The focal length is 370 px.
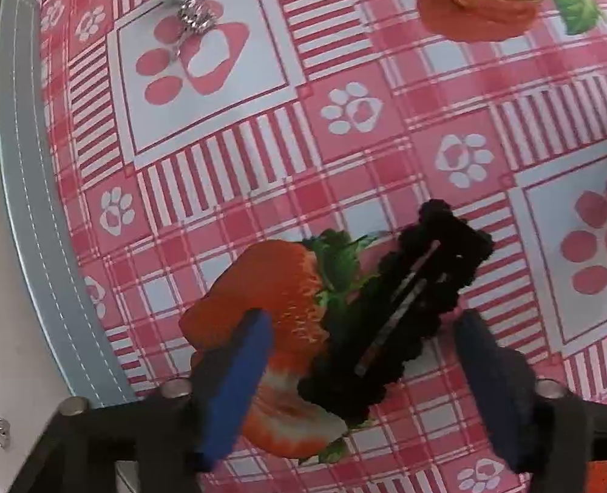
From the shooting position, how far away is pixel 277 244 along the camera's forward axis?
12.6 centimetres

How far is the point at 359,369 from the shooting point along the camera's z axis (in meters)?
0.120

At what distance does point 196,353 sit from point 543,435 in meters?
0.117

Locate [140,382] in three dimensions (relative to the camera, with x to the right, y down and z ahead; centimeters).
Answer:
(-7.1, 5.8, 14.2)

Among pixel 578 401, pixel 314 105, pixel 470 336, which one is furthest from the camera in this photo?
pixel 314 105

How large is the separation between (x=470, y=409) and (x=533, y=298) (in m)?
0.048

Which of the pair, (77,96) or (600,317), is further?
(77,96)

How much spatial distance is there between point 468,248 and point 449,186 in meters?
0.022

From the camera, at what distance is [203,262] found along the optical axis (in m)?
0.132

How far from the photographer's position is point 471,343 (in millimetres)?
98

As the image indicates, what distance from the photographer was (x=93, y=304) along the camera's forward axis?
0.470 feet

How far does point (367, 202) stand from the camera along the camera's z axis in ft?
0.392

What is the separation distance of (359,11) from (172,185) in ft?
0.305

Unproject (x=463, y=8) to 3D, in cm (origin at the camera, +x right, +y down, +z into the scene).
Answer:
(5.5, -8.7, 10.7)

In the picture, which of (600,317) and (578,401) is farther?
(600,317)

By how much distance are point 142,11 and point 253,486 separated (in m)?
0.209

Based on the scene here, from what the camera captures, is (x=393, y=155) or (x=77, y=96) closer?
(x=393, y=155)

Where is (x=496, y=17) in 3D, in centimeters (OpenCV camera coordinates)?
(6.8, -8.4, 10.5)

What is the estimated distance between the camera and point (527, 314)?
114mm

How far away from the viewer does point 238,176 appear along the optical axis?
12.6 cm

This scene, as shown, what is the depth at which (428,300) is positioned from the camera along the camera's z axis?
11.5cm

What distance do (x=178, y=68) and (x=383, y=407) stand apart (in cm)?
14.8

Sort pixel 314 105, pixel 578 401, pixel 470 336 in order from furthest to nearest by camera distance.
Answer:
pixel 314 105 → pixel 470 336 → pixel 578 401
